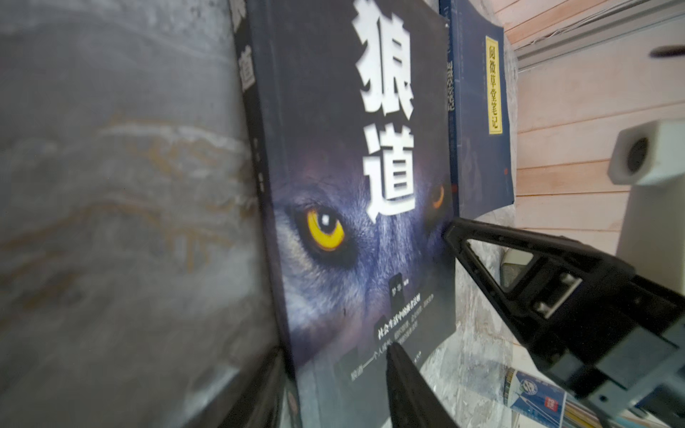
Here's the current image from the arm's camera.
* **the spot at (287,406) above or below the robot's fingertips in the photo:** below
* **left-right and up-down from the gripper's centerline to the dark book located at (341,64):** right 0 centimeters, up 10 centimeters
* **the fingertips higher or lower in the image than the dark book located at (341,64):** lower
